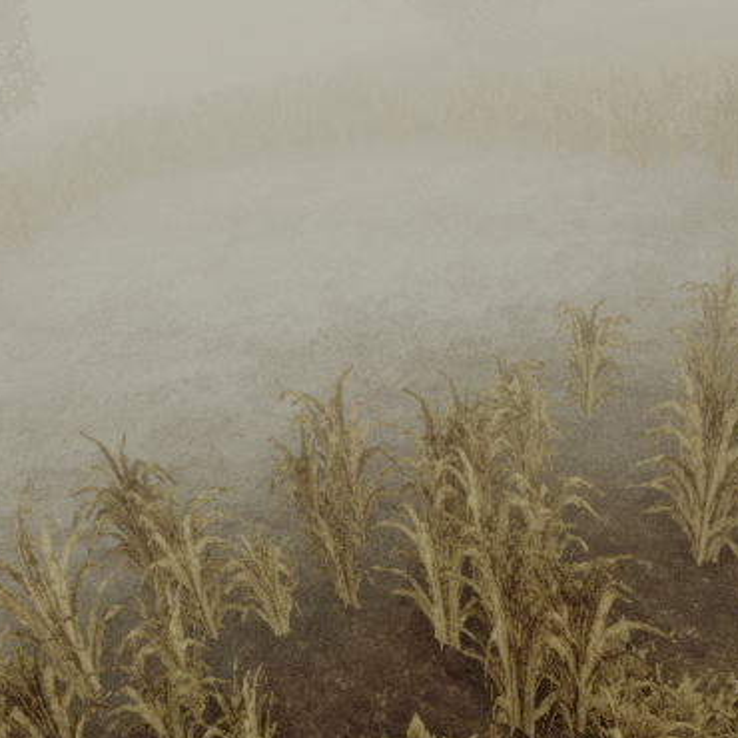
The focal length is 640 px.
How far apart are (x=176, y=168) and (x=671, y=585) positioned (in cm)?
1938

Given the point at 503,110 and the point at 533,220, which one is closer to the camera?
the point at 533,220

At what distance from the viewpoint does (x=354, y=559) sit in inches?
223

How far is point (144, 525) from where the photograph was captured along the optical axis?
5.89 metres

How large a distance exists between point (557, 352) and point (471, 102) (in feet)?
36.1

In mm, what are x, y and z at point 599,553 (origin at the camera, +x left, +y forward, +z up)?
(-2009, 6294, -1596)

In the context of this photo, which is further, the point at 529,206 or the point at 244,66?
the point at 244,66

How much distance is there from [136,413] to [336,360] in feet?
9.87

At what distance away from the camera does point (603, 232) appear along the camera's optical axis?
1206cm

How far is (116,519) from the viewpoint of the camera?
18.2 feet

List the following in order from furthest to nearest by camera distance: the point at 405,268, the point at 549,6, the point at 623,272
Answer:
the point at 549,6 > the point at 405,268 > the point at 623,272

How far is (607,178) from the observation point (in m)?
14.3

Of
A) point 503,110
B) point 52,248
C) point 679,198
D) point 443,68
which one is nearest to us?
point 679,198

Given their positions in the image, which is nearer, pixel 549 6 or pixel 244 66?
pixel 549 6

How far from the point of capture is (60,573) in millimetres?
4933

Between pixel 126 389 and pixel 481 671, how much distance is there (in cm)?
646

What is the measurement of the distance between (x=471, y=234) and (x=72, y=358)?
791cm

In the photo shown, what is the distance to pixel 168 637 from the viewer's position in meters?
4.81

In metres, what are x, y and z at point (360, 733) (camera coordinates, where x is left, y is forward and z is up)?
(0.11, 5.15, -2.67)

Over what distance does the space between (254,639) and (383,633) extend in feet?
3.74

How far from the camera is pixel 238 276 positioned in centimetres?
1261

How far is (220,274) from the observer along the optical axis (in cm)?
1281

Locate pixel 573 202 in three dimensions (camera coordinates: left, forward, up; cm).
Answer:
(-412, 1345, 351)
